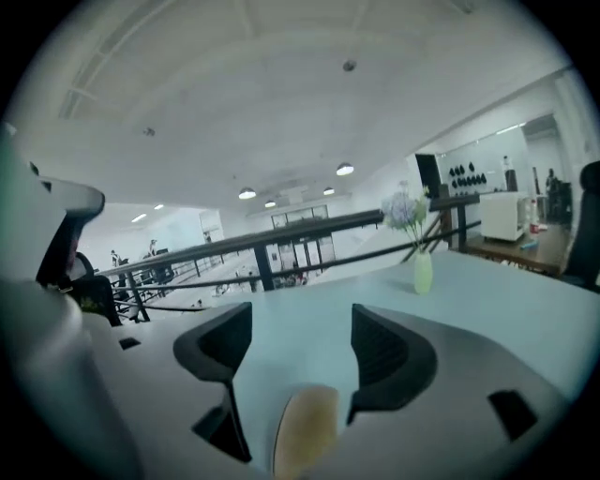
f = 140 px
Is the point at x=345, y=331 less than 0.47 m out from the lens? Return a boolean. True
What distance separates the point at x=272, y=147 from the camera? About 3.54 m
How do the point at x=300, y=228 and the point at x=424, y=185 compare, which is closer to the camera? The point at x=300, y=228
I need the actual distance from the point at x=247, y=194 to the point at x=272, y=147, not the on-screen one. About 1.52 m
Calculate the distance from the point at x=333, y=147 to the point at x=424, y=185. About 2.92 m
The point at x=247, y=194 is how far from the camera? About 3.83 m
